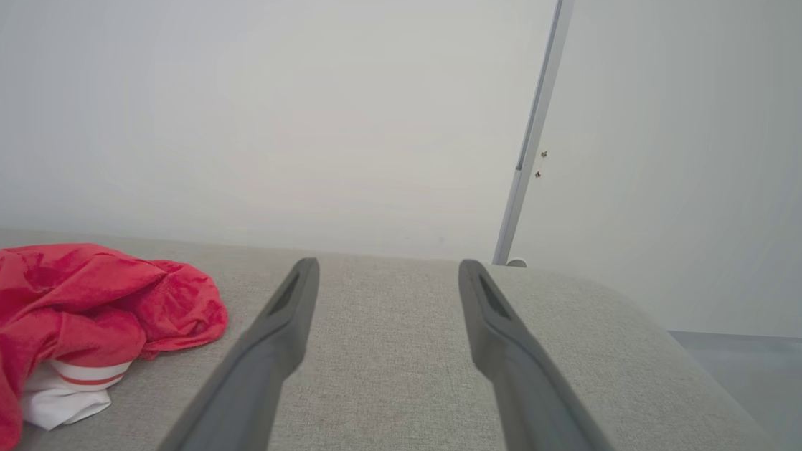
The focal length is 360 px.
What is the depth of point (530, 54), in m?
0.566
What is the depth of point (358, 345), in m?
0.310
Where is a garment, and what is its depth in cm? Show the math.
Location: (61, 308)
Edges: (0, 250), (79, 391)
Apparent span = √((79 - 0)² + (391 - 250)²) = 162 px
True span ≈ 10.8 cm
Depth = focal length × true span / apparent span = 360 × 10.8 / 162 = 24.0 cm
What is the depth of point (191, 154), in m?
0.578
